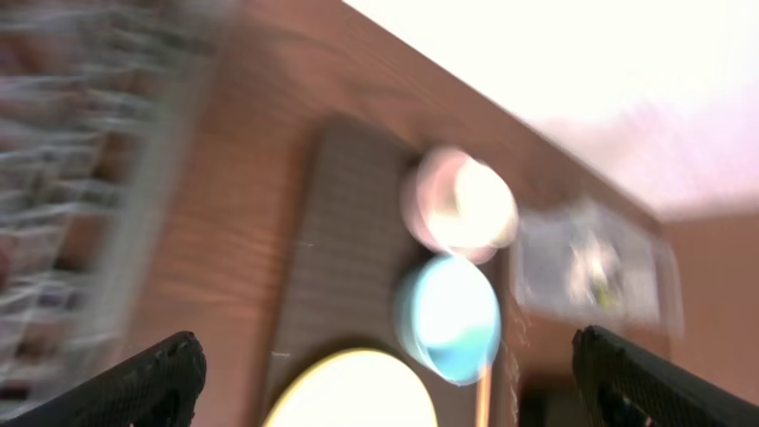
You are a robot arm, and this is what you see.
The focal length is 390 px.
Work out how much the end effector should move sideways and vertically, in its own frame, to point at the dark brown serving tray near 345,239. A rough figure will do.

Go 4 cm to the left and 11 cm down.

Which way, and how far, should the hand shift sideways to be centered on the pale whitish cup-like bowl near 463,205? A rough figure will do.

I'd say 8 cm to the right.

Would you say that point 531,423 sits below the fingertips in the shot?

Yes.

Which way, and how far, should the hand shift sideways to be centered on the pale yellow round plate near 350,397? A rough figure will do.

I'd say 3 cm to the left.

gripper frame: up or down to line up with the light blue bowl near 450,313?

To aim directly at the light blue bowl near 450,313, the end effector must shift, in its own frame, down.

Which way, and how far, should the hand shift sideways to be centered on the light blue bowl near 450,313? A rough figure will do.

I'd say 8 cm to the right.

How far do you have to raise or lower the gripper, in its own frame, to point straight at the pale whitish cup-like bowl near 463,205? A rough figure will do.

Go 8 cm down.

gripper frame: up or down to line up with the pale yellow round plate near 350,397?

It's down.

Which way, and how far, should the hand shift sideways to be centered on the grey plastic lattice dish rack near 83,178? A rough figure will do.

I'd say 20 cm to the left.

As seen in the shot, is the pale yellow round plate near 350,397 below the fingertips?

Yes.

